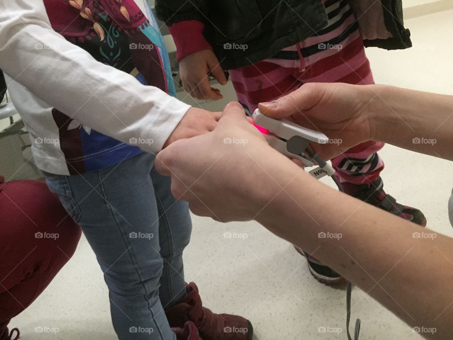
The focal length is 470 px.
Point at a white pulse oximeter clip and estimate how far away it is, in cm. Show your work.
Position in the image: (294, 142)
Edge pixels: (254, 112), (334, 171)
Size in the image = sqrt((334 - 254)^2 + (171 - 112)^2) = 99 px
Actual size ≈ 7.0 cm
Depth = focal length * actual size / size in the image = 470 * 7.0 / 99 = 33.2 cm
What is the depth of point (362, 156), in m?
0.489
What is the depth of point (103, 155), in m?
0.341
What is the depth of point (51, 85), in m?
0.305
